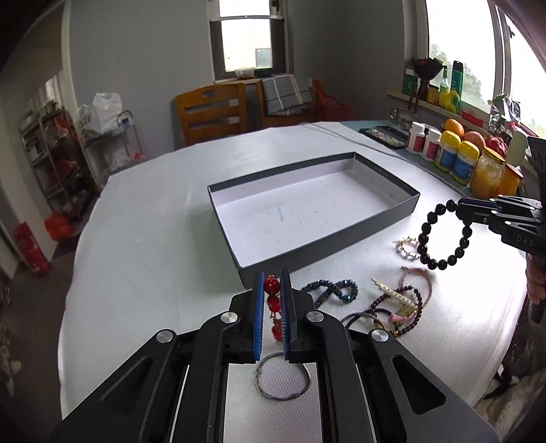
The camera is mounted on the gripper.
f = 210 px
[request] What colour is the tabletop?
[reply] The tabletop is white.
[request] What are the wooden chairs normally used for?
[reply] They are used for sitting on.
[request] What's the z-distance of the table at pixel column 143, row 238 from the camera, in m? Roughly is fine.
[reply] ~0.29 m
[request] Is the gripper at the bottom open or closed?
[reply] Nearly closed
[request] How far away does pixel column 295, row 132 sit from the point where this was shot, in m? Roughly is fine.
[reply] ~0.60 m
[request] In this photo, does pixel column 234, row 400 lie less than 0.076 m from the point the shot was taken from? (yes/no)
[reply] no
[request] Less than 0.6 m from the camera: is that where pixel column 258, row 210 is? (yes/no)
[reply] yes
